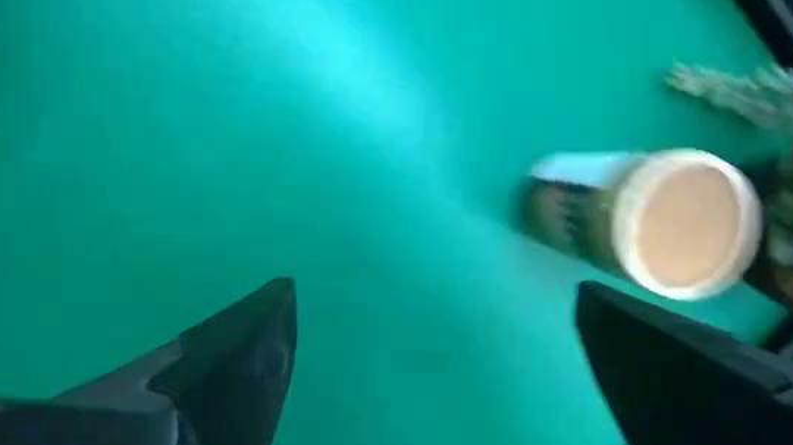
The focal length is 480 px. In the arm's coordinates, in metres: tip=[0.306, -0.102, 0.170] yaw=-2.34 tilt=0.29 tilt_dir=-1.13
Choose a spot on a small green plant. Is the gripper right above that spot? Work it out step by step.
Small green plant: at (787, 113)
Spot straight below the gripper: (380, 223)
Error right in the image ≈ 0.239 m
Error up in the image ≈ 0.067 m
Image right, in the arm's axes = (cos(yaw), sin(yaw)) = (cos(-2.34), sin(-2.34)) = (-0.696, -0.718)
Image up, in the arm's axes = (-sin(yaw), cos(yaw)) = (0.718, -0.696)
Move = error right × image right + error up × image up = 0.239 × (-0.696, -0.718) + 0.067 × (0.718, -0.696) = (-0.118, -0.218) m
Goal = tip + move = (0.306, -0.102) + (-0.118, -0.218) = (0.188, -0.320) m
Length of the move = √((-0.118)² + (-0.218)²) = 0.248 m
Lined up (within 0.02 m)? 0.248 ≥ 0.02, so no
